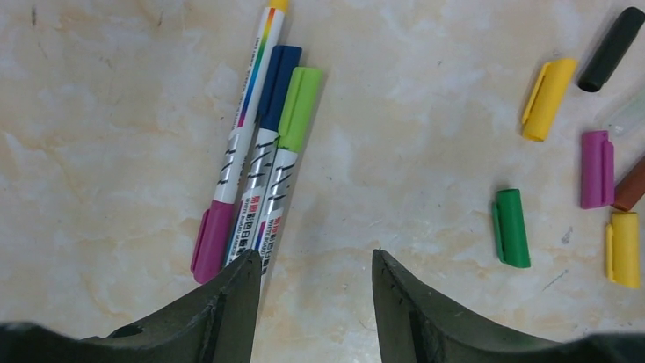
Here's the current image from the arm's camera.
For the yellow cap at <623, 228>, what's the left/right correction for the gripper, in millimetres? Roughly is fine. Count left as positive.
-165
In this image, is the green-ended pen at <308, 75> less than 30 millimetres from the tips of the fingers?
Nope
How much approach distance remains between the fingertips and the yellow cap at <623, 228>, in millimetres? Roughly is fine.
42
